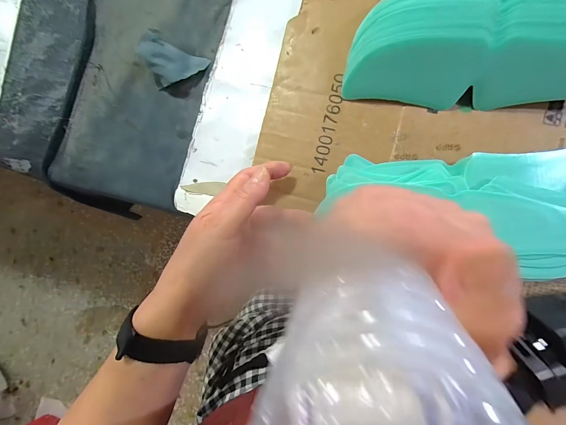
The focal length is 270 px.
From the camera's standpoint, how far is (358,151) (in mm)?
282

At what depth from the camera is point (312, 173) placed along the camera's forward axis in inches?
11.21

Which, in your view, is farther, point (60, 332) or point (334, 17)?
point (60, 332)

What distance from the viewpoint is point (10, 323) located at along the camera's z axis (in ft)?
3.398

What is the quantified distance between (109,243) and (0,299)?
51.3 cm

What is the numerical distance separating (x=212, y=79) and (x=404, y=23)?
0.666 feet

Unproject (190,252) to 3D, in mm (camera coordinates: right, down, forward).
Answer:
(-70, 30, 202)

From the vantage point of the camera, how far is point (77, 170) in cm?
31.2

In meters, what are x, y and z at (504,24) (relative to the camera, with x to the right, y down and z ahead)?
(0.189, -0.159, 0.228)

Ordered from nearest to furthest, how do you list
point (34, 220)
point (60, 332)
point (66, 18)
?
point (66, 18) < point (60, 332) < point (34, 220)

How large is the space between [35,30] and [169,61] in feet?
0.609

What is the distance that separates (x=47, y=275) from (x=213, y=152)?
1.052 m

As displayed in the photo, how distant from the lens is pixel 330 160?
0.931ft

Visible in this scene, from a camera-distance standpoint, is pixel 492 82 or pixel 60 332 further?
pixel 60 332

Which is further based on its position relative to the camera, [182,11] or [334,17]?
[182,11]

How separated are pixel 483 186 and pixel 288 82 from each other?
0.216 meters

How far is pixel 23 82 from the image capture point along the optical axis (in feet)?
1.062

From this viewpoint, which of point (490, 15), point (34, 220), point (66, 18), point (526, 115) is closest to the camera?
point (490, 15)

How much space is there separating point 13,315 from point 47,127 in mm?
1156

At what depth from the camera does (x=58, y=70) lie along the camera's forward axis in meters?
0.320

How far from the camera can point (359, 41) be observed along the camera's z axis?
0.857 feet

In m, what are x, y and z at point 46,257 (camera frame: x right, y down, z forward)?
(-0.902, 0.173, 1.024)

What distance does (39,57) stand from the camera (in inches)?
12.69
